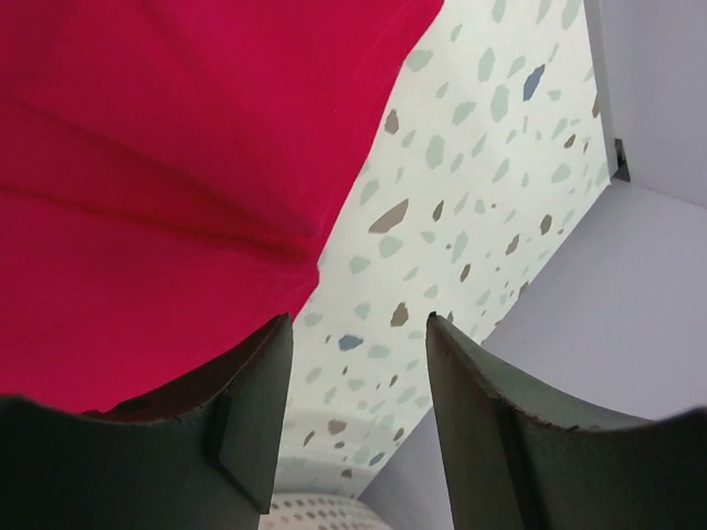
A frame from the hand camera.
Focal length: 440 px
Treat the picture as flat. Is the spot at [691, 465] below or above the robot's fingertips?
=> Below
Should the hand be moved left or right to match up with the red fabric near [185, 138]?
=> Left
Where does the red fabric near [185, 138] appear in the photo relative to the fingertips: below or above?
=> Above
